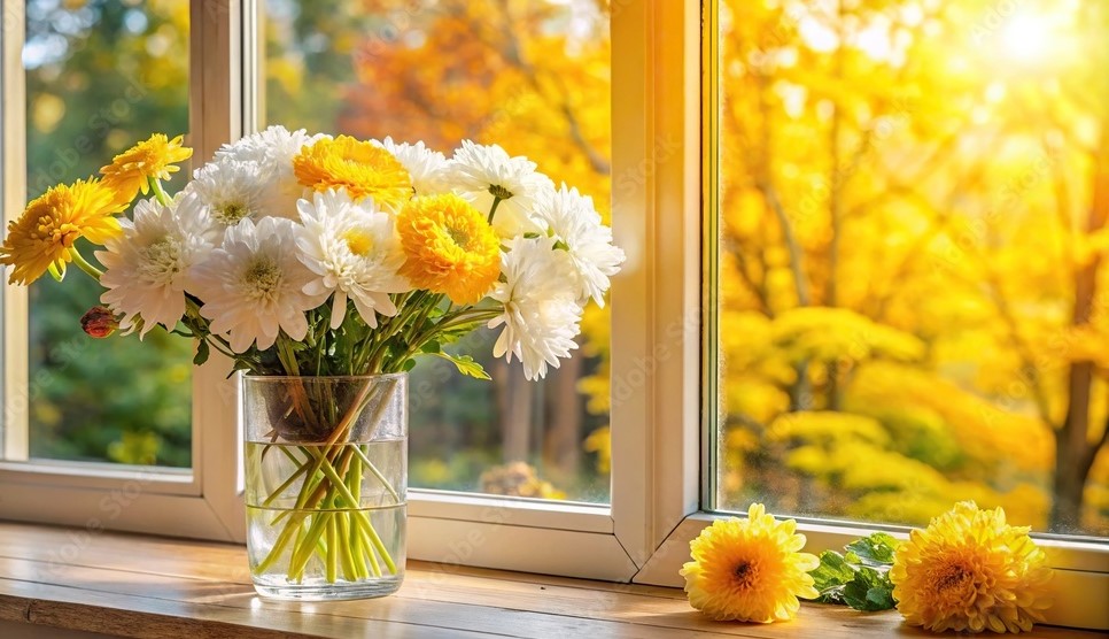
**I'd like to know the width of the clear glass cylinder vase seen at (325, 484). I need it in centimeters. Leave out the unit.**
11.2

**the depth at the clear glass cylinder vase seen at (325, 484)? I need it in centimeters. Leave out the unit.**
120.1

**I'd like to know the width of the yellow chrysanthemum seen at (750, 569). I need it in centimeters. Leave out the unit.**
9.2

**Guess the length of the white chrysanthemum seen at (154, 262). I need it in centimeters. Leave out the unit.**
9.8

